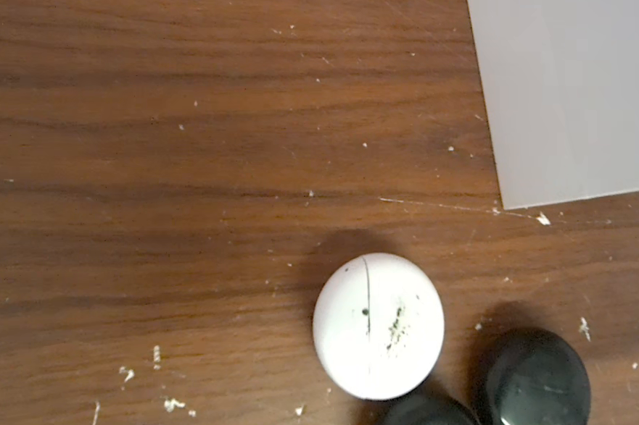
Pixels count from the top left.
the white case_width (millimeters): 48
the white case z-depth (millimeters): 173
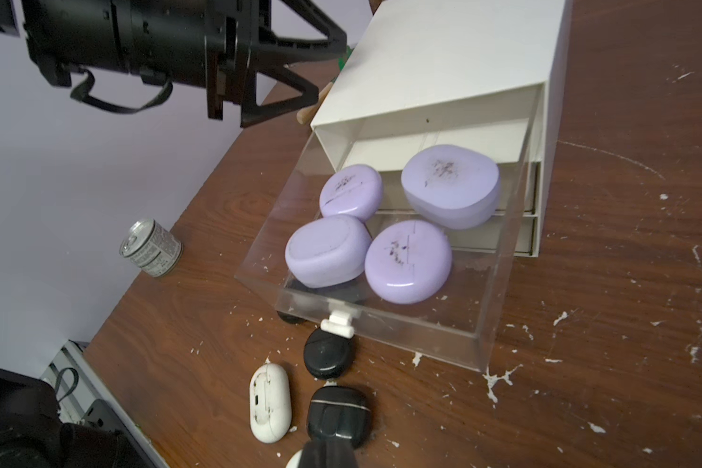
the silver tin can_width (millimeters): 102
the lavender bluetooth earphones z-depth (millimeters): 210
